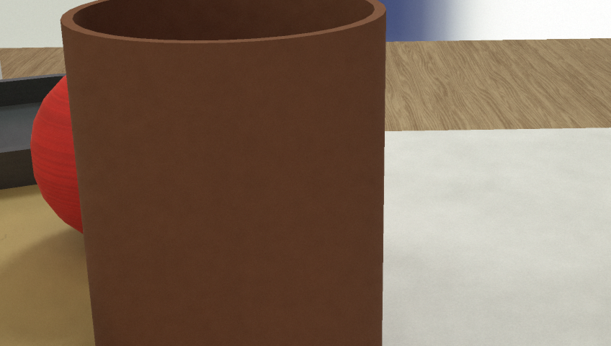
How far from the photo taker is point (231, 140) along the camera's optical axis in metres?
0.21

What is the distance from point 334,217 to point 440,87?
12.398ft

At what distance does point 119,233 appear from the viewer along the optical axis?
0.23 metres

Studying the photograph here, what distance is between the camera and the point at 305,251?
0.23 meters

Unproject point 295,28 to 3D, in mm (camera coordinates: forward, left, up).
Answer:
(285, 3, 44)

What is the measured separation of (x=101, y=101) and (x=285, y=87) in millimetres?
45

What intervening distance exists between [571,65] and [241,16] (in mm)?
4202

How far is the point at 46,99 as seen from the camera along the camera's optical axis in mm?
358

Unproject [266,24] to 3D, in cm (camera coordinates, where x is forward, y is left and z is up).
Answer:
(28.8, 1.2, 4.6)

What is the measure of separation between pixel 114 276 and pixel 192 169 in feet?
0.14

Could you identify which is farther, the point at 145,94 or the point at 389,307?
the point at 389,307

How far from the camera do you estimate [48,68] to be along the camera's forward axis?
173.31 inches

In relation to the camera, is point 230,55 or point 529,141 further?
point 529,141

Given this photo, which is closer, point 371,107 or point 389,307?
point 371,107

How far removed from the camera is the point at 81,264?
36.0 cm

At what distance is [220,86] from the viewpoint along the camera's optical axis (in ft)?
0.69

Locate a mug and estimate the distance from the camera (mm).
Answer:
(230, 169), 218 mm

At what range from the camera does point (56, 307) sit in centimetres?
32.7
